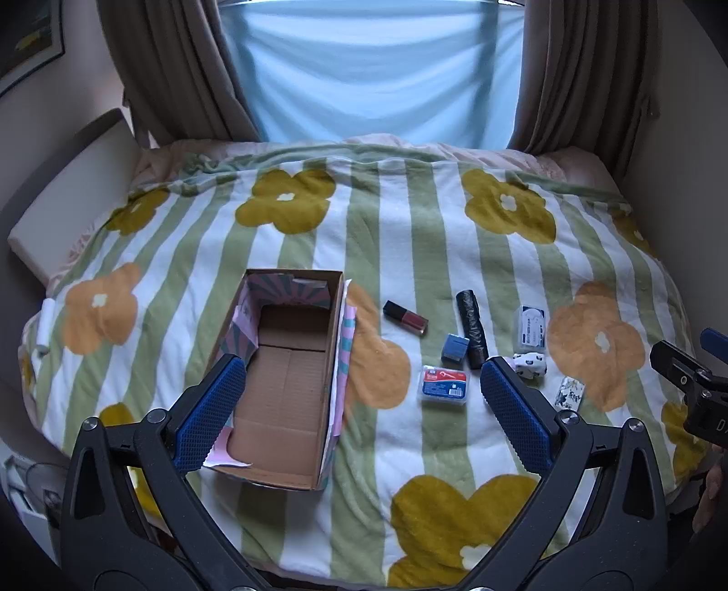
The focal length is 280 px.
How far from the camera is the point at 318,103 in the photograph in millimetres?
716

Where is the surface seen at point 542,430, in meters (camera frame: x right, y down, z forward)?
(0.054, 0.042, 0.064)

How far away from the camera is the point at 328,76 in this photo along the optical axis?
2.097 feet

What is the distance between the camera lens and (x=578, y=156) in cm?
59.9

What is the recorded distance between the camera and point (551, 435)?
0.197ft

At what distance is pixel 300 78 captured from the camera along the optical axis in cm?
64.1

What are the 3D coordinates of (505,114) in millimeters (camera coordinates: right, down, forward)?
(442, -544, 659)

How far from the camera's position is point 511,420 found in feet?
0.268

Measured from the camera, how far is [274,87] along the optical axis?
2.163ft

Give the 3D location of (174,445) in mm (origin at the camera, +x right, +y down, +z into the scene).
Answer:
(-56, 47, 61)

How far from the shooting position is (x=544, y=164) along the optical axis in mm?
649

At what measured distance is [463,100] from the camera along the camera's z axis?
0.670m
